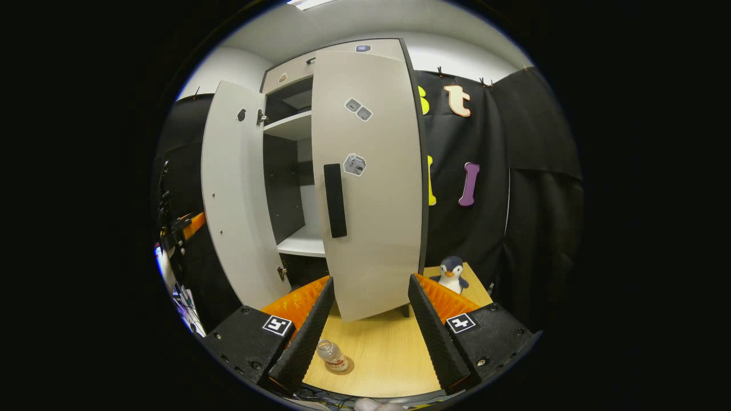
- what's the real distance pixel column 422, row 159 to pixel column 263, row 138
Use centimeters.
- 48.4 cm
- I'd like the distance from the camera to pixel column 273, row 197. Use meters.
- 0.507 m
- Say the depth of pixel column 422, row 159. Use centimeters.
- 37.0 cm
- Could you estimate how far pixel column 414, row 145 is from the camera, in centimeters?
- 35.1 cm
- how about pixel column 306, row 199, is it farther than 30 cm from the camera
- yes
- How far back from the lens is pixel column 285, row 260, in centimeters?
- 55.2 cm
